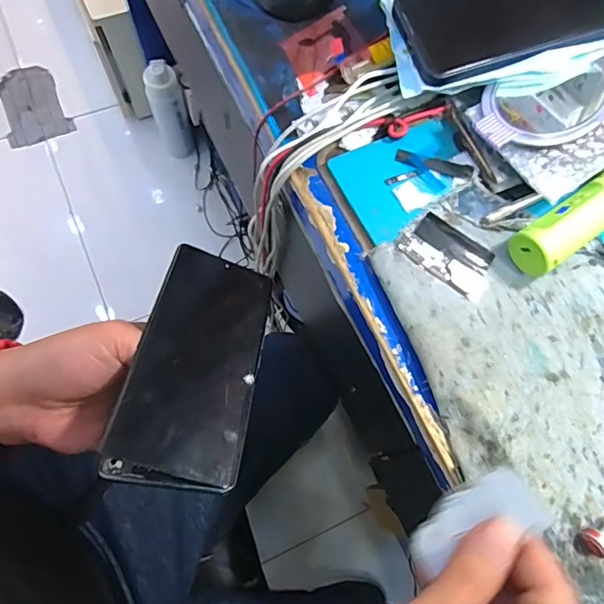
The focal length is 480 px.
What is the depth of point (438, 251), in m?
0.350
